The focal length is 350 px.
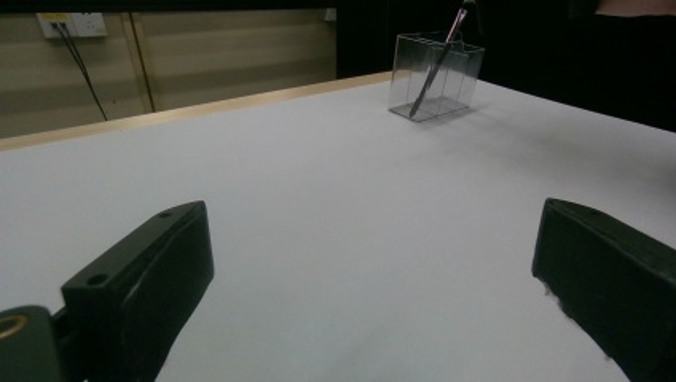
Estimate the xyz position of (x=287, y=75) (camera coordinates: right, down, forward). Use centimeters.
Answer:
(-25.5, -58.3, 173.5)

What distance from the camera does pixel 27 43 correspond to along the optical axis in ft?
3.536

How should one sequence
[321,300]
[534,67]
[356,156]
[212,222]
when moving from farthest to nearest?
[534,67] → [356,156] → [212,222] → [321,300]

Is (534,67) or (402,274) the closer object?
(402,274)

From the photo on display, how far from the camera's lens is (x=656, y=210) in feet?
1.035

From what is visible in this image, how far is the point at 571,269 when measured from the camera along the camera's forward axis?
8.0 cm

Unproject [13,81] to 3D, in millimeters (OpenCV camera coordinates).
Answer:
(-1033, -349, 1094)

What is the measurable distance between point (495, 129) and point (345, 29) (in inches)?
42.64

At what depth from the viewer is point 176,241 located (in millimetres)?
76

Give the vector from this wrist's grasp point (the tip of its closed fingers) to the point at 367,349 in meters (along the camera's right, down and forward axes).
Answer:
(0.006, 0.078, 0.072)

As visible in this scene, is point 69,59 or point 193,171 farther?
point 69,59

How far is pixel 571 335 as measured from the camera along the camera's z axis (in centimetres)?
20.0

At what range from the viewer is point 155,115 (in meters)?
0.489

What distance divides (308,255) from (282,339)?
6.6 cm

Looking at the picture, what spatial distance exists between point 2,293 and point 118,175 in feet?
0.439

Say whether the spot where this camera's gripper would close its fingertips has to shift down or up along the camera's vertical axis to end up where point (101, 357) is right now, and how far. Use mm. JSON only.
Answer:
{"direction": "down", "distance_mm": 21}

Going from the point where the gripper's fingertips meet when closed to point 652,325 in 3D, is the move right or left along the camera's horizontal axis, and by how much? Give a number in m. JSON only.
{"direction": "right", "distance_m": 0.047}

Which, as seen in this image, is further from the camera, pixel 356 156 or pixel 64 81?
pixel 64 81

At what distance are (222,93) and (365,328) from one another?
1594mm

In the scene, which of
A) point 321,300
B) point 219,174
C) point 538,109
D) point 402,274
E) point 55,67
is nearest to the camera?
point 321,300

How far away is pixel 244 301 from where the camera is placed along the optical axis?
20.7 cm

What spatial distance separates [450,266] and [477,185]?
12.5 centimetres

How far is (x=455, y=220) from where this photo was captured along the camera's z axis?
287mm

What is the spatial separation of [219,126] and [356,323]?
0.306 metres

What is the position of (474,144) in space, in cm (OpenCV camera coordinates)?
(16.3, -5.7, 41.6)

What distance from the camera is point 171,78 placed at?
142.5 cm

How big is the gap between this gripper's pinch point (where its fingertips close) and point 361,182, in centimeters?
21.5
